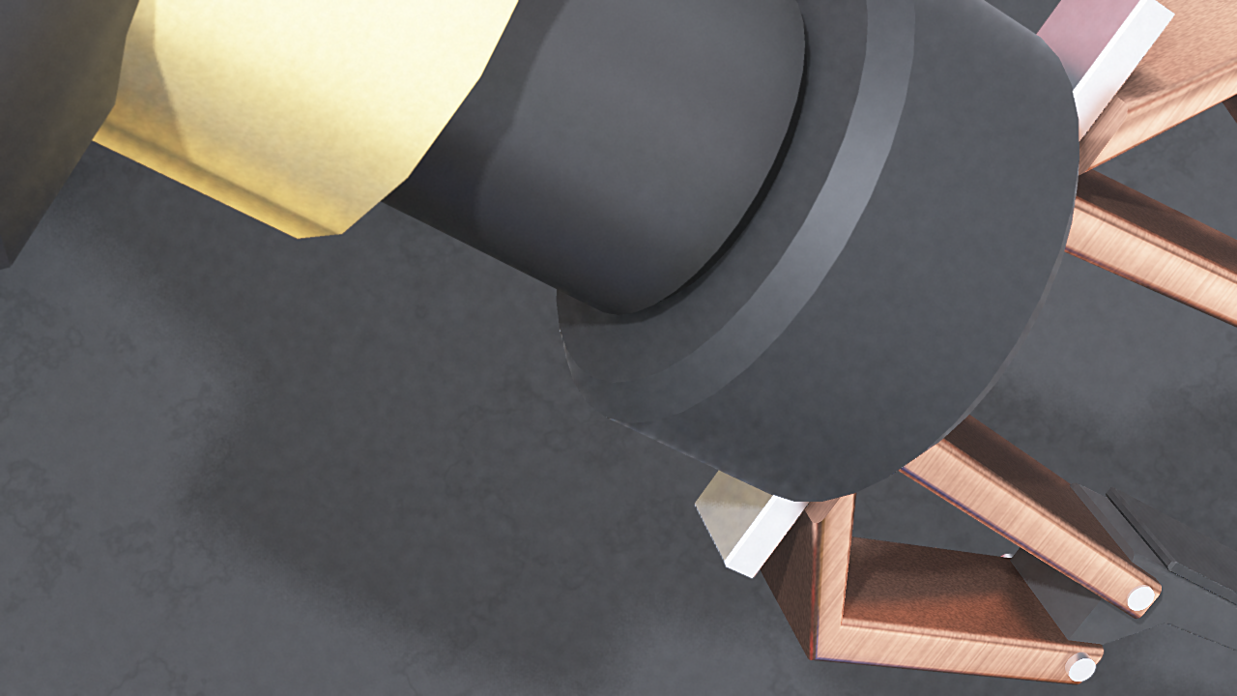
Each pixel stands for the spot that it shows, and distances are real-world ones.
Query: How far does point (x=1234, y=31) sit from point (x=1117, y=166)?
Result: 32.8cm
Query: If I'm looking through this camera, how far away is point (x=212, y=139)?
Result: 23.1cm
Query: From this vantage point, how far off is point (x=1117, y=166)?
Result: 60.5cm
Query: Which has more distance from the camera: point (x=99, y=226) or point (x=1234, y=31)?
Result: point (x=99, y=226)
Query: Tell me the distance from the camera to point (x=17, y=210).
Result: 21.1cm
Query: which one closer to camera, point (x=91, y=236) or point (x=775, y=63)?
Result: point (x=775, y=63)
